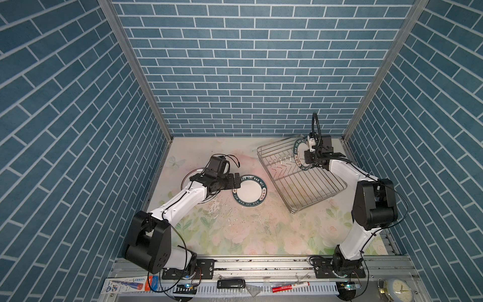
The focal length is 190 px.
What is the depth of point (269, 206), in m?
0.93
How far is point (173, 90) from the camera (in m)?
1.01
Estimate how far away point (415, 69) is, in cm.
75.0
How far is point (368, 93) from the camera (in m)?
1.00
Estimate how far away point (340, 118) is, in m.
1.16
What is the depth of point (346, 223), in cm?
88.3
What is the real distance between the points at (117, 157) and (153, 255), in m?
0.55
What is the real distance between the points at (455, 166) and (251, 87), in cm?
86.1
